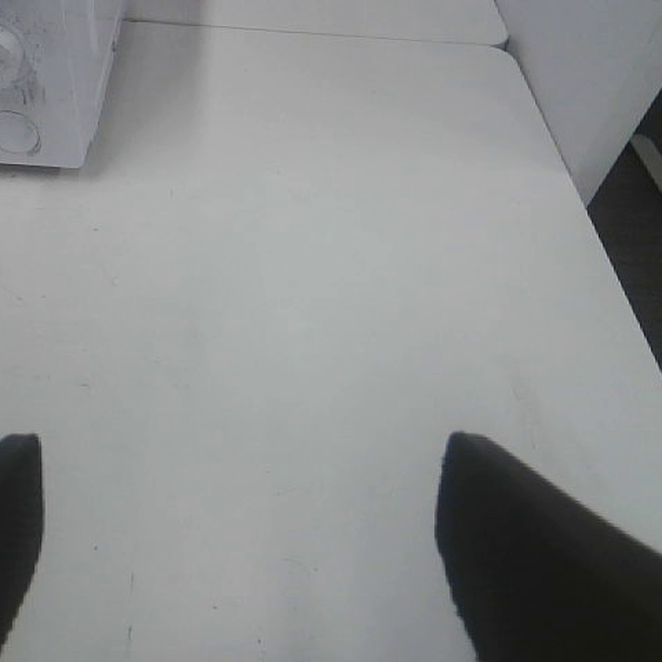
Does the part of the microwave @ 3,75 lie within pixel columns width / 2 to width? no
If the round button @ 13,131 were removed, would the number of items to the left of the gripper, from the camera's view, go down? yes
